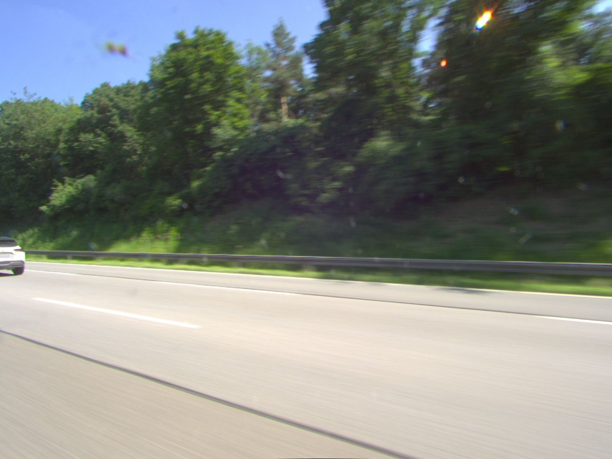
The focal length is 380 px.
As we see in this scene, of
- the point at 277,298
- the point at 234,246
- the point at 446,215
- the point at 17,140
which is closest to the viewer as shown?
the point at 277,298

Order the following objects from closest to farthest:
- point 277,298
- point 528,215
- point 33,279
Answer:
point 277,298 → point 33,279 → point 528,215

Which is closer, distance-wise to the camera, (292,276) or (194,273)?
(292,276)

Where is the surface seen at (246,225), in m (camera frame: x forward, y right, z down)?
(24.65, -3.88, -0.26)

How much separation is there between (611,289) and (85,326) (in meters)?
14.0

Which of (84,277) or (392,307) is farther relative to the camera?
(84,277)

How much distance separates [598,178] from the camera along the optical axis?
16027mm

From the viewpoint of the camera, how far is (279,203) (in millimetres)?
26790

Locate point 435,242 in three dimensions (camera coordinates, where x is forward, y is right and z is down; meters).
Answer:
(16.46, 5.75, 0.55)

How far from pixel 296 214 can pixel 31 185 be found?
37225mm

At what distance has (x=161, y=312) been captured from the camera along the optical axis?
7.77 m

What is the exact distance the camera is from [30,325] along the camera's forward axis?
6.86 metres

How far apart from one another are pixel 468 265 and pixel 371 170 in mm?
10337

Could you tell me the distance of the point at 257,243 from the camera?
71.3ft

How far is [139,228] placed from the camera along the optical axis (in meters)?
31.2

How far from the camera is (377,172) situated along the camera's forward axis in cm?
2045

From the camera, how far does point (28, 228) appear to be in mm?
44819

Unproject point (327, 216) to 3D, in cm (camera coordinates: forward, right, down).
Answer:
(2269, 130, -75)

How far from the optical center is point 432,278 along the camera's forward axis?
14.5 m

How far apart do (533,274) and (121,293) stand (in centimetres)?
1176

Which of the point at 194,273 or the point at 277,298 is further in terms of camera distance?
the point at 194,273

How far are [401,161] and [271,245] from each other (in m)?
8.34

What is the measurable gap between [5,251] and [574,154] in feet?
79.5
